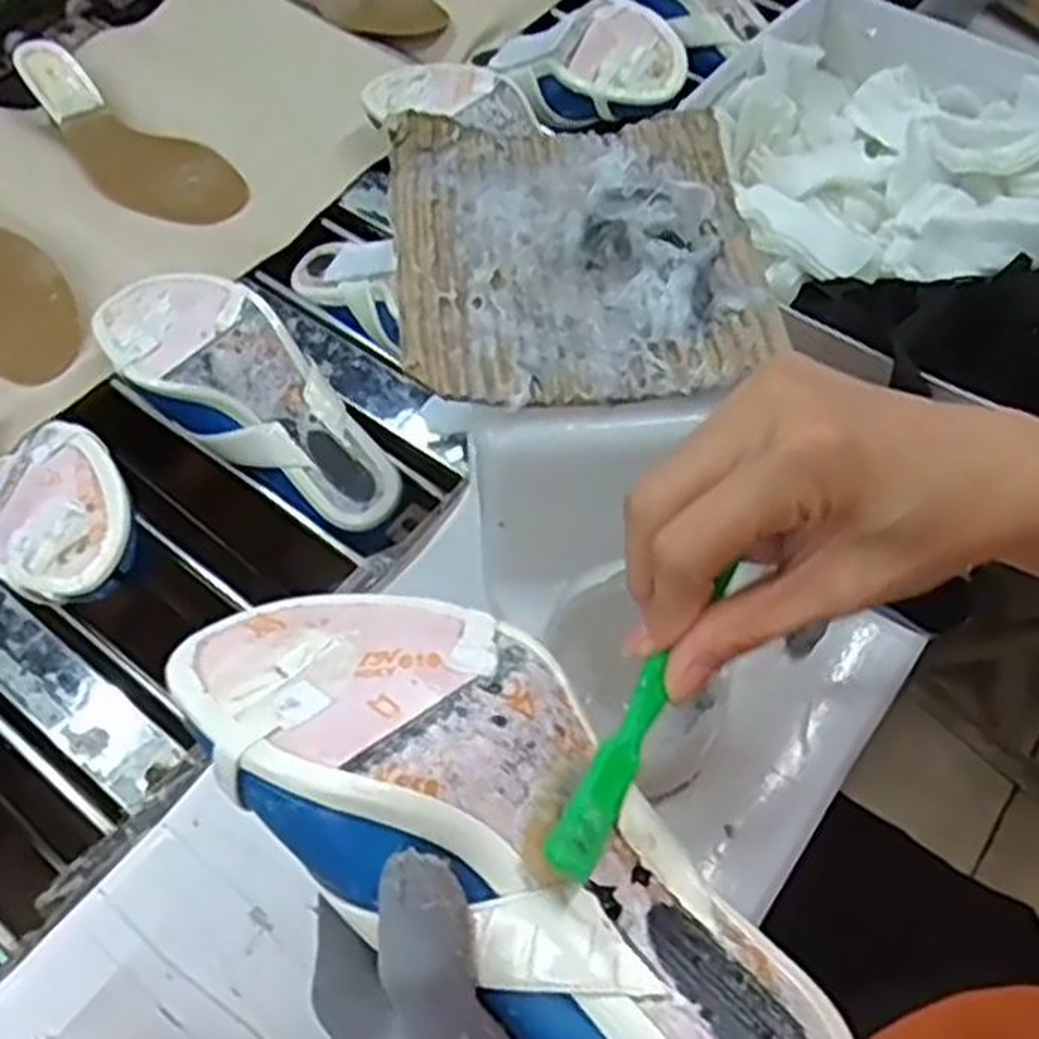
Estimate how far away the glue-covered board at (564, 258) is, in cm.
41.2
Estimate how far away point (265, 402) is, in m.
0.568
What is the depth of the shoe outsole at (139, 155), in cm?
75.3
